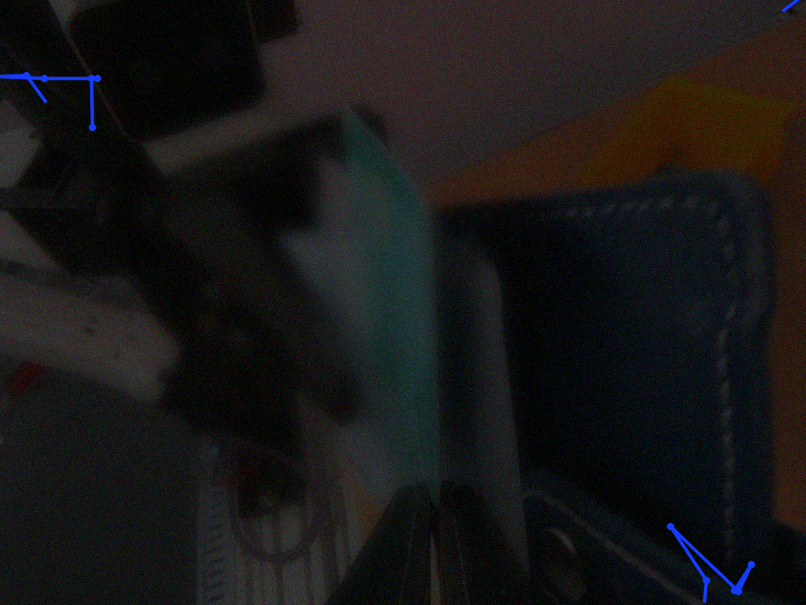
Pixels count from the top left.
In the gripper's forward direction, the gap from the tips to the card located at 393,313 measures 22 millimetres.
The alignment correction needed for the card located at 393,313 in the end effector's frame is 8 millimetres to the left and 29 millimetres up.
